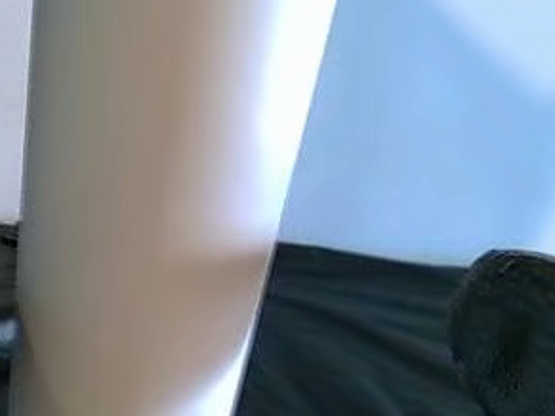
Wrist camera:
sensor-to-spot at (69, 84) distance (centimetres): 9.0
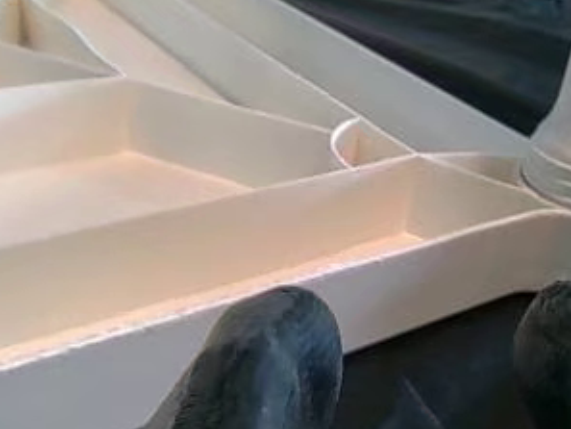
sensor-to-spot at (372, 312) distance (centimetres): 22.2
